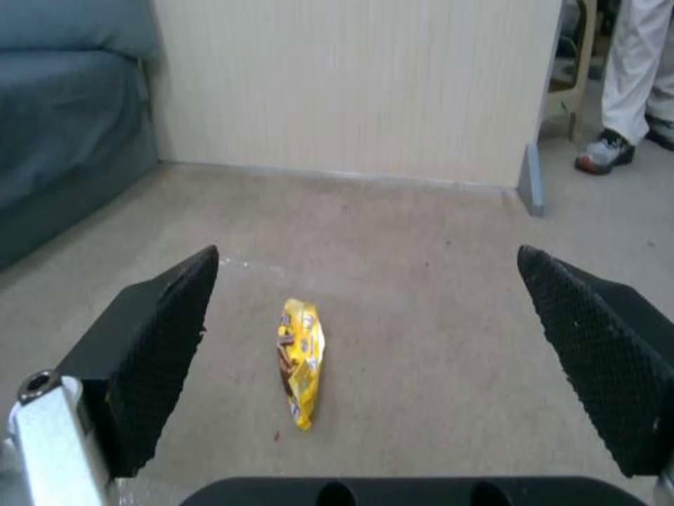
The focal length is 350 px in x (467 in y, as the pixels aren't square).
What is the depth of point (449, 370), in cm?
54.7
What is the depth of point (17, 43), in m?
0.949
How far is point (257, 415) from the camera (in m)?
0.496
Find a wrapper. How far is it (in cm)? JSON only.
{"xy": [300, 358], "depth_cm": 53.6}
